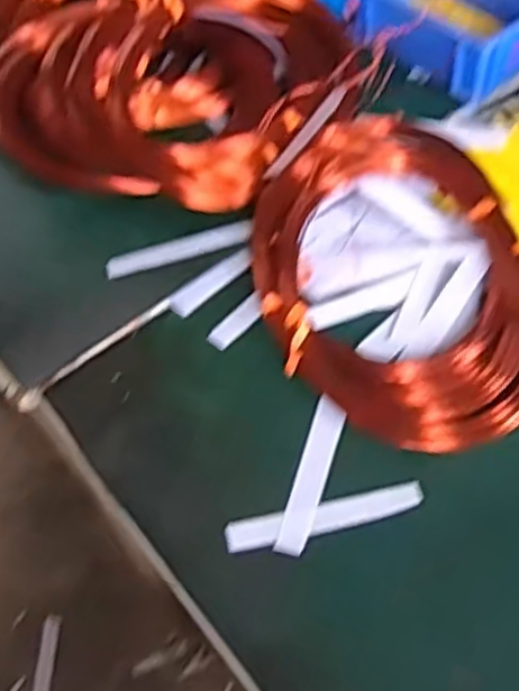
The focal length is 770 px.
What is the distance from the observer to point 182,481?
0.446 meters

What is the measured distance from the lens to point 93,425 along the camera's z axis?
0.468 metres

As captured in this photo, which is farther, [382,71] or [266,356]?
[382,71]

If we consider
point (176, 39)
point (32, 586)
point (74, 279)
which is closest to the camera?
point (74, 279)

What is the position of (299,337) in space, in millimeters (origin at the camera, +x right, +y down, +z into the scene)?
(24, -5, 475)

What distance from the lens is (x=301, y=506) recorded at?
43.6 centimetres

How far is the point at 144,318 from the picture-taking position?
51.4 cm

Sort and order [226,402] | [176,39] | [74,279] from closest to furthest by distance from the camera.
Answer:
[226,402] < [74,279] < [176,39]

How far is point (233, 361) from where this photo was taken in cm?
49.5

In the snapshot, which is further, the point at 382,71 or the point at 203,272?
the point at 382,71

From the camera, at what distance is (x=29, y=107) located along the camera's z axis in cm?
58.1

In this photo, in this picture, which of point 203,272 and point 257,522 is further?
point 203,272

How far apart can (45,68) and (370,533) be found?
0.412m

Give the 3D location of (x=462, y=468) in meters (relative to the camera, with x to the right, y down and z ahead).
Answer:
(0.116, 0.071, 0.446)

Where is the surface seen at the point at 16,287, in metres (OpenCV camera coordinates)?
(-0.172, -0.041, 0.546)

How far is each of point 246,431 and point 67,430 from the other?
0.363ft

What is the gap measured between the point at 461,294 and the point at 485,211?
5.7cm

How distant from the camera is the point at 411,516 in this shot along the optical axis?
431mm

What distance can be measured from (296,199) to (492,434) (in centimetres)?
19.8

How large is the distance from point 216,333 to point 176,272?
0.057m

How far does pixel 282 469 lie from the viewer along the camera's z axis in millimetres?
452

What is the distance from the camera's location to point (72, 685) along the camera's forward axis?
1.124 m

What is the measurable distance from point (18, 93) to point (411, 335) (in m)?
0.344
